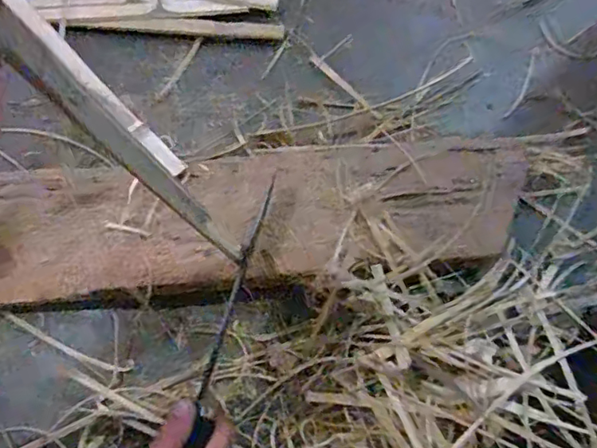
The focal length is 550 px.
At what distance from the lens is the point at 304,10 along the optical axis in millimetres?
632

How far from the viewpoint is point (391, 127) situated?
1.933 ft

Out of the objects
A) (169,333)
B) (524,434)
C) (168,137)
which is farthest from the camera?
(168,137)

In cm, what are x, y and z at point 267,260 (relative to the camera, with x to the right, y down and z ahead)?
(-2.8, 3.2, 48.6)

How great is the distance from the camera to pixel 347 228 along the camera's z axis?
498mm

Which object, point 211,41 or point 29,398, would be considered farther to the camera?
point 211,41

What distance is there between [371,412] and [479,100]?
35.4cm

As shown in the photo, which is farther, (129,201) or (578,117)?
(578,117)

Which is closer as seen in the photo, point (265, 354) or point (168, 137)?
point (265, 354)

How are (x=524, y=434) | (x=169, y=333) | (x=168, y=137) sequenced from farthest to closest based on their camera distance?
(x=168, y=137) > (x=169, y=333) > (x=524, y=434)

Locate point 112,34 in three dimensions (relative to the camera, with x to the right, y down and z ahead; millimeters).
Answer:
(-210, -214, 614)

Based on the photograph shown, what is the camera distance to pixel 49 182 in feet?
1.64

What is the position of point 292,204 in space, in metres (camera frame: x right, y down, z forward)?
(-0.006, -0.018, 0.508)

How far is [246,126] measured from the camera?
0.59m

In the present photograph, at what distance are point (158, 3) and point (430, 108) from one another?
329 mm

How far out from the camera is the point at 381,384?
472 mm

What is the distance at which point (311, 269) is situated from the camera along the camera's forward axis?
0.49 m

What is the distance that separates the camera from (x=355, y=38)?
62.7 cm

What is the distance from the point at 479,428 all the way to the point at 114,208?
368mm

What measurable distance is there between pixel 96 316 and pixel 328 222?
0.23m

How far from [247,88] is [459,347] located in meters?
0.34

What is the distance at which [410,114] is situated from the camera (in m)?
0.60

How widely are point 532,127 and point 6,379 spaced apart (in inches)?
22.99
